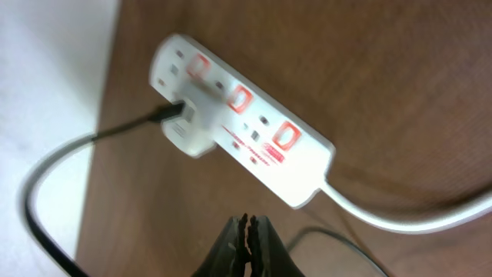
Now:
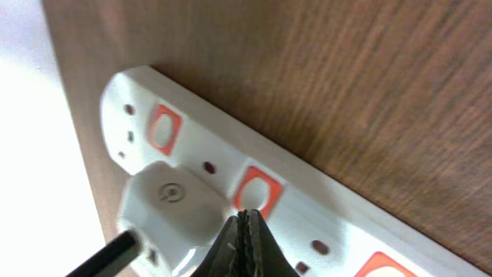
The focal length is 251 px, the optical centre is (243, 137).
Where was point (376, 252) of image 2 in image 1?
[285, 121]
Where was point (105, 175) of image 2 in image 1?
[120, 112]
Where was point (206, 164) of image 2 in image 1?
[218, 83]
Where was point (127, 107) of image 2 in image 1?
[178, 52]
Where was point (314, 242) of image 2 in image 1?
[261, 116]
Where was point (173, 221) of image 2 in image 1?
[205, 96]
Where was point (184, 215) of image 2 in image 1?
[210, 95]
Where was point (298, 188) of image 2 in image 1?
[259, 95]
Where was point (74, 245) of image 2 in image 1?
[67, 173]
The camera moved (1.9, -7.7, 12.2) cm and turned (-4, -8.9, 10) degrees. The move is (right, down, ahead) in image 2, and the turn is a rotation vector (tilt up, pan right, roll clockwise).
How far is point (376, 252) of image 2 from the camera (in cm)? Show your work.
In image 1: (285, 121)
Lens distortion: small
With the camera's turn undone = (285, 121) rotated by (4, 8.9, -10) degrees = (322, 91)
Disparity in y = 91 - 252 = -161 px
Pixels from centre = 91 - 137 = -46 px
Depth = (focal length * move down - pixels from centre * move ahead) / disparity = (251 * (-7.7) - (-46) * 12.2) / (-161) = (-1932.7 - (-561.2)) / (-161) = -1371.5 / (-161) = 8.5 cm
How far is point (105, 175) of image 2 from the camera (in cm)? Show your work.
In image 1: (120, 112)
Lens distortion: small
With the camera's turn undone = (120, 112) rotated by (4, 8.9, -10) degrees = (161, 114)
Disparity in y = 114 - 175 = -61 px
Pixels from centre = 114 - 137 = -23 px
Depth = (focal length * move down - pixels from centre * move ahead) / disparity = (251 * (-7.7) - (-23) * 12.2) / (-61) = (-1932.7 - (-280.6)) / (-61) = -1652.1 / (-61) = 27.1 cm
